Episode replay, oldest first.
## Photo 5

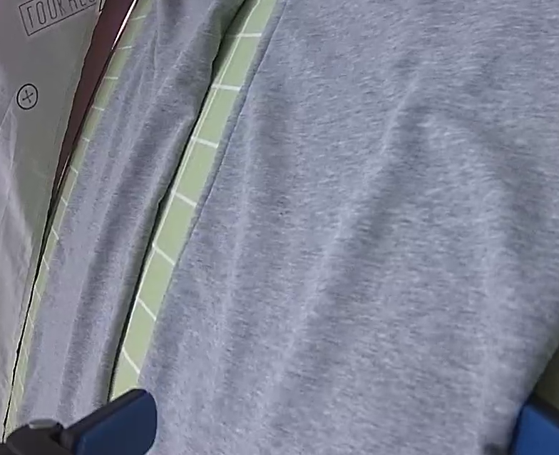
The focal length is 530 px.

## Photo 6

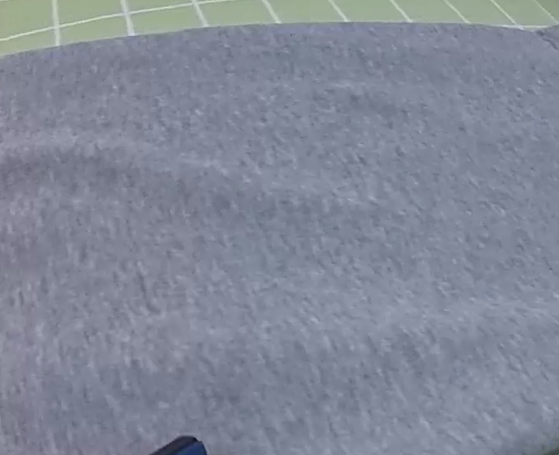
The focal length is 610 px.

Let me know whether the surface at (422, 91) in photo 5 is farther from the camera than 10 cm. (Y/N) Y
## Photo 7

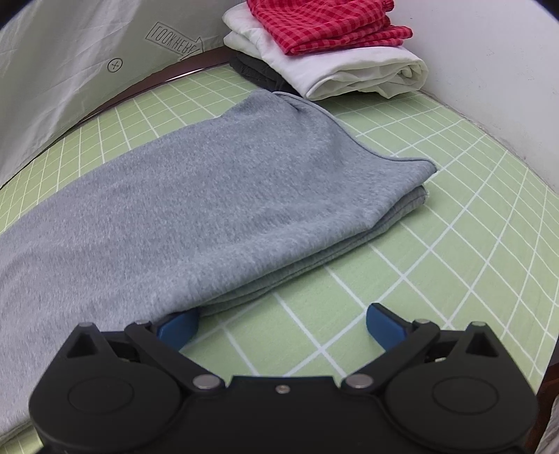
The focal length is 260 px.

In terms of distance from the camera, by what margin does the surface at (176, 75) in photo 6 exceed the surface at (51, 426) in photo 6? Seen from the camera, the surface at (176, 75) in photo 6 lies further off than the surface at (51, 426) in photo 6 by about 10.5 cm.
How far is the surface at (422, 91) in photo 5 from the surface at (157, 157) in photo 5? Between the surface at (422, 91) in photo 5 and the surface at (157, 157) in photo 5, the distance is 22.5 cm.
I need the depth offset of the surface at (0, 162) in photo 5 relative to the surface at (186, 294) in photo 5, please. Seen from the camera, the surface at (0, 162) in photo 5 lies further off than the surface at (186, 294) in photo 5 by about 26.5 cm.
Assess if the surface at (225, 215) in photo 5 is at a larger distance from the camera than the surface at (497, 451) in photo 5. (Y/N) Y
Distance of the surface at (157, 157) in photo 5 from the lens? The surface at (157, 157) in photo 5 appears at a camera distance of 37.1 cm.
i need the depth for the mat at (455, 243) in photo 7 The mat at (455, 243) in photo 7 is at a depth of 18.0 cm.
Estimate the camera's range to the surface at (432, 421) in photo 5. The surface at (432, 421) in photo 5 appears at a camera distance of 15.5 cm.
